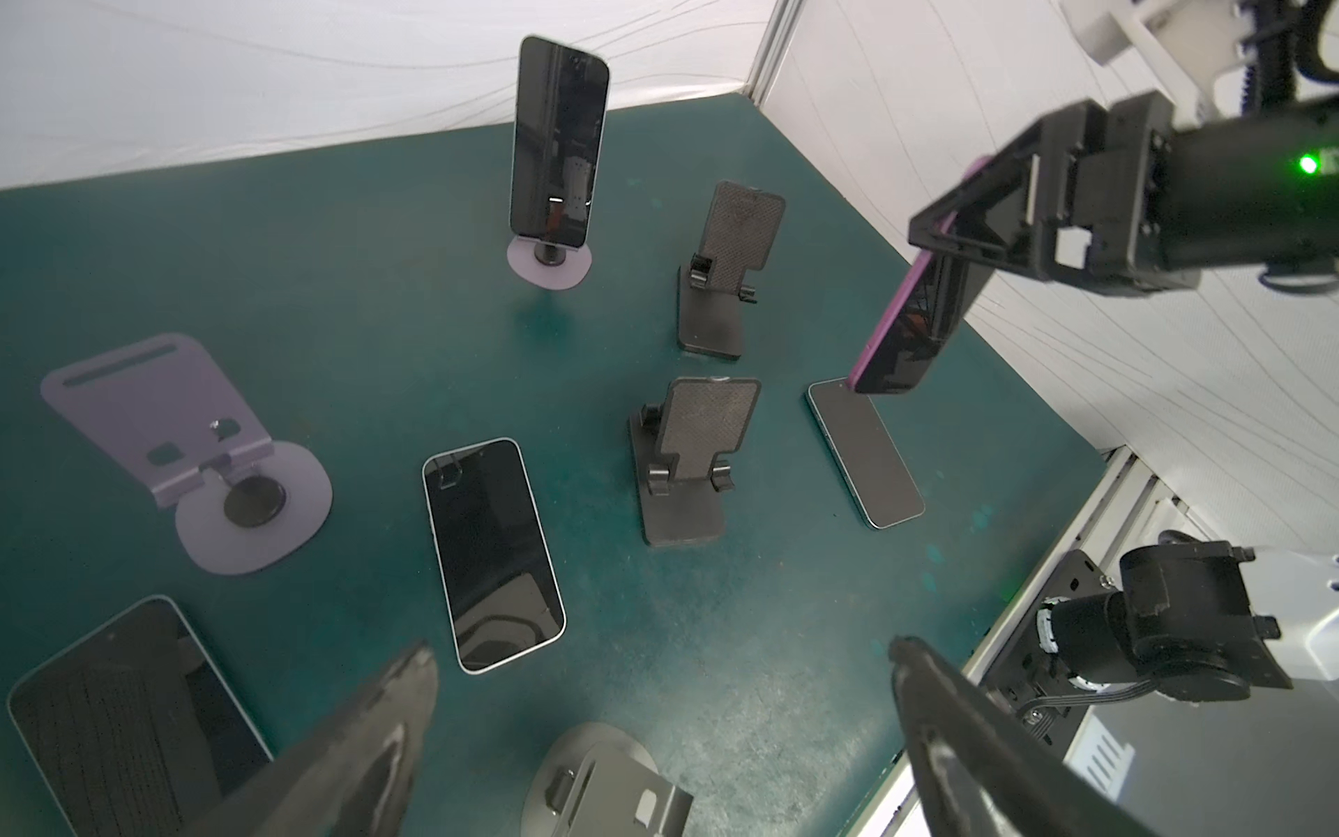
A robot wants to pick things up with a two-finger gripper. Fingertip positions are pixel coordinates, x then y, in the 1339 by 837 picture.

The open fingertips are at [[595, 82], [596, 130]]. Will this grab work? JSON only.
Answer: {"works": true}

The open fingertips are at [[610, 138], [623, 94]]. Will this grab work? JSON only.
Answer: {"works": false, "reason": "slips"}

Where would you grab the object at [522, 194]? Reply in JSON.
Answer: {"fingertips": [[504, 80], [617, 108]]}

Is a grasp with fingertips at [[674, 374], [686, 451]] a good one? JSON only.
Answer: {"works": true}

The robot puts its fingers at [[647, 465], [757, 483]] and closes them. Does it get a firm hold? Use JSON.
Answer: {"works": false, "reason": "misses"}

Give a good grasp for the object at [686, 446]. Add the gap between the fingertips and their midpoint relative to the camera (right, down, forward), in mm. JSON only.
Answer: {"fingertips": [[650, 410], [759, 420]], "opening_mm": 83, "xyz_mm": [32, 9, 338]}

